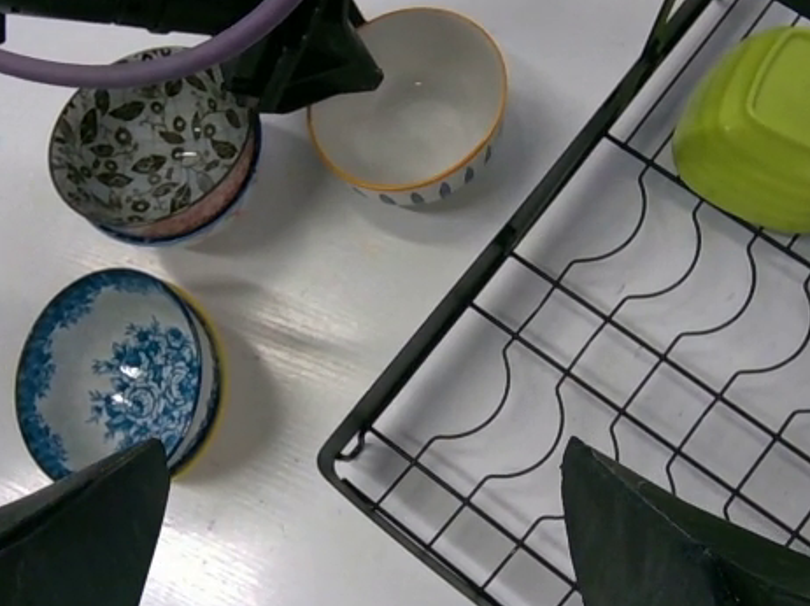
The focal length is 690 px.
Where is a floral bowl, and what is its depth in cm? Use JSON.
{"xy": [151, 162], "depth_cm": 42.1}
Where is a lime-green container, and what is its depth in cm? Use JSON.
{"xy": [782, 130], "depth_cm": 33.6}
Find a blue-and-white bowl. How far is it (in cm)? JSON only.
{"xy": [120, 358], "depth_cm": 40.4}
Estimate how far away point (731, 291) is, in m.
0.377
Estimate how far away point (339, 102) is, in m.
0.409
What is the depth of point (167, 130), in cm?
42.2
